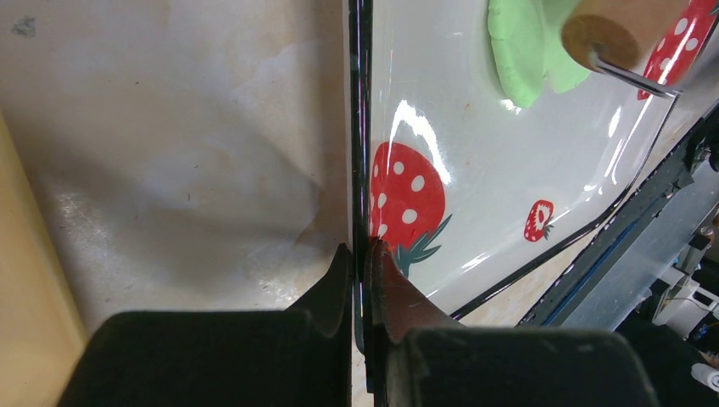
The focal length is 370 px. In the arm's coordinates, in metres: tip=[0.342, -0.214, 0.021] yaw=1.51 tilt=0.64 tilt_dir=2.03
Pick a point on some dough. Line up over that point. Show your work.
Dough: at (520, 51)
Spot straight below the gripper: (354, 240)
Error right in the picture ≈ 0.074 m
Error up in the picture ≈ 0.070 m
Picture right, in the arm's axes = (cos(yaw), sin(yaw)) = (cos(1.51), sin(1.51)) = (0.061, 0.998)
Picture up, in the arm's axes = (-sin(yaw), cos(yaw)) = (-0.998, 0.061)
Move = error right × picture right + error up × picture up = 0.074 × (0.061, 0.998) + 0.070 × (-0.998, 0.061) = (-0.065, 0.078) m
Target = tip + move = (0.342, -0.214) + (-0.065, 0.078) = (0.277, -0.136) m
Length of the move = √((-0.065)² + 0.078²) = 0.102 m
Lined up before moving (within 0.02 m)? 0.102 ≥ 0.02, so no
